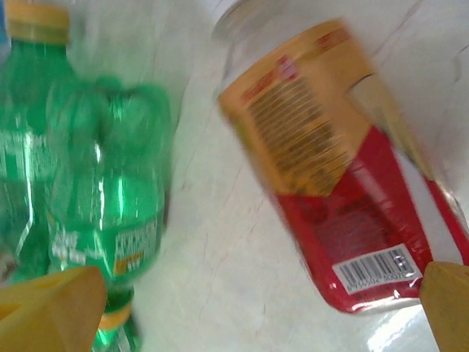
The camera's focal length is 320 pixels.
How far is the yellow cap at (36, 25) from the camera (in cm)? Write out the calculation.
Real size: about 1.9 cm
Opposite edges: (34, 41), (39, 3)
Size in the image = sqrt((39 - 34)^2 + (41 - 3)^2) = 38 px
Distance from the camera = focal length * real size / size in the image = 320 * 1.9 / 38 = 16.0 cm
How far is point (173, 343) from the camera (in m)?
0.245
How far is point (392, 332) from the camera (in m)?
0.164
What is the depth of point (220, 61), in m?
0.168
